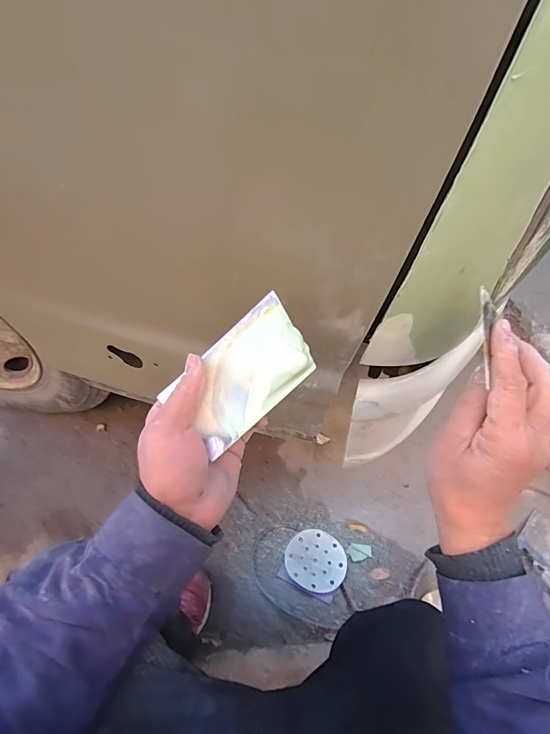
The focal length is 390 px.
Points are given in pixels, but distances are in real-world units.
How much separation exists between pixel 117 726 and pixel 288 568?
0.582 metres

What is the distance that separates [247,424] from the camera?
31.4 centimetres

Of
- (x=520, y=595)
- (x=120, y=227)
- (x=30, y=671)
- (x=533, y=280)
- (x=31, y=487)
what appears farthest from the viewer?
(x=533, y=280)

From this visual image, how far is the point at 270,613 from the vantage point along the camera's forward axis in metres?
0.797

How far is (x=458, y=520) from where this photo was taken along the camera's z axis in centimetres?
30.7

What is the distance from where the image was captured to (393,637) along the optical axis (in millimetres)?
506

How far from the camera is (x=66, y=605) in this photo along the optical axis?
0.262 m

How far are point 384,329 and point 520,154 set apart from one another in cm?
16.8

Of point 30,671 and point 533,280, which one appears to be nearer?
point 30,671

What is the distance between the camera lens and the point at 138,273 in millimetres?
878

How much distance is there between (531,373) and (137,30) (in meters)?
0.833

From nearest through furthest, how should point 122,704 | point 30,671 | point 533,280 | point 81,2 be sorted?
point 30,671
point 122,704
point 81,2
point 533,280

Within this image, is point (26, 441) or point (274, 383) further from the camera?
point (26, 441)

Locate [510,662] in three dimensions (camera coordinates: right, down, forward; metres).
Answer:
(0.179, 0.226, 0.269)

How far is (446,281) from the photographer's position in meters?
0.329

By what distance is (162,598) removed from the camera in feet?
0.933

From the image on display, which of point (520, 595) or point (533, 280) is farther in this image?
point (533, 280)

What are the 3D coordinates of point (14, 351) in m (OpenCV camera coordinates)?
(-0.518, -0.024, 0.780)

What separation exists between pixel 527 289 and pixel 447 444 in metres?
1.347

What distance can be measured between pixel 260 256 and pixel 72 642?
0.863 m

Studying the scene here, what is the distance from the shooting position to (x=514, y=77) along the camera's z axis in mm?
219

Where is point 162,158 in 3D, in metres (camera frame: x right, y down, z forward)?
(-0.231, -0.417, 0.847)

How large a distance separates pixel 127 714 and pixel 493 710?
0.312 m
